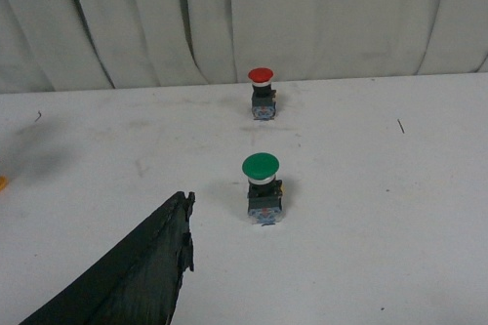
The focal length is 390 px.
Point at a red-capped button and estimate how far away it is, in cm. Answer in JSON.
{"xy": [261, 74], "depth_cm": 58.5}
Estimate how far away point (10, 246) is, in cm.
41.6
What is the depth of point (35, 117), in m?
0.637
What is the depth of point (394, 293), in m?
0.356
